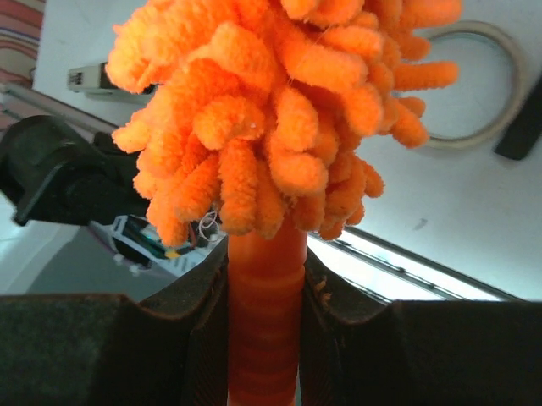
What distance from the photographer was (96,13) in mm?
409

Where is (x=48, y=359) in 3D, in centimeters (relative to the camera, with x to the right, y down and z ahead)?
(-2.1, 1.4, 3.1)

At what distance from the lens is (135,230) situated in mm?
400

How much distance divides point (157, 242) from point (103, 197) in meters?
0.10

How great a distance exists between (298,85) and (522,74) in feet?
0.74

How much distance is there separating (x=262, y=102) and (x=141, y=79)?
0.03 m

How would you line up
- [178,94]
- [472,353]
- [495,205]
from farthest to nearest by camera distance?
[495,205], [178,94], [472,353]

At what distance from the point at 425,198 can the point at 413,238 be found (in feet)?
0.11

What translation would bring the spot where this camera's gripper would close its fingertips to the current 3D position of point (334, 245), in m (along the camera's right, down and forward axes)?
(0.060, 0.018, 0.155)

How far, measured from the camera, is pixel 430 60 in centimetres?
25.8

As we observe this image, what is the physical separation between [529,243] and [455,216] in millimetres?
51

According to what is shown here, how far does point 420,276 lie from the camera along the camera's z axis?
0.28 meters

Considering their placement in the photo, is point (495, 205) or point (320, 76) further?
point (495, 205)

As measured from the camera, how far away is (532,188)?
0.777 ft

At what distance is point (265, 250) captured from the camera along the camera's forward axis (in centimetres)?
10.2

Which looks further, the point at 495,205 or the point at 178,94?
the point at 495,205

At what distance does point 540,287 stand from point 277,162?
0.844ft

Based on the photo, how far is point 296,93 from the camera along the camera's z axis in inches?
3.25

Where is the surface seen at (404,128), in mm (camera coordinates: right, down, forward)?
(40, -23, 100)

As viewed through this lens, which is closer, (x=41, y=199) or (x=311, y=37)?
(x=311, y=37)

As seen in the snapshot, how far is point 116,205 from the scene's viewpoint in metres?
0.30

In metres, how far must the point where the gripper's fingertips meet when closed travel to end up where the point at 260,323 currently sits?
0.05

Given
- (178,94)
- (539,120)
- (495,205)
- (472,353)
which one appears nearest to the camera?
(472,353)

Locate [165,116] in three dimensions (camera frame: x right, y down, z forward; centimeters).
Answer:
(-2.5, -2.2, 8.0)

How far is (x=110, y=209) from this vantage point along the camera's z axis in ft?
0.98

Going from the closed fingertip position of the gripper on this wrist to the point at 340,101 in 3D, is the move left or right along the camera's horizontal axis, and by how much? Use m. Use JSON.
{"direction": "right", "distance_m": 0.019}

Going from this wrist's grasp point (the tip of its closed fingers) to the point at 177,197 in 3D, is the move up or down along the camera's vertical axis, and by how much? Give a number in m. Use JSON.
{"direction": "up", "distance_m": 0.020}
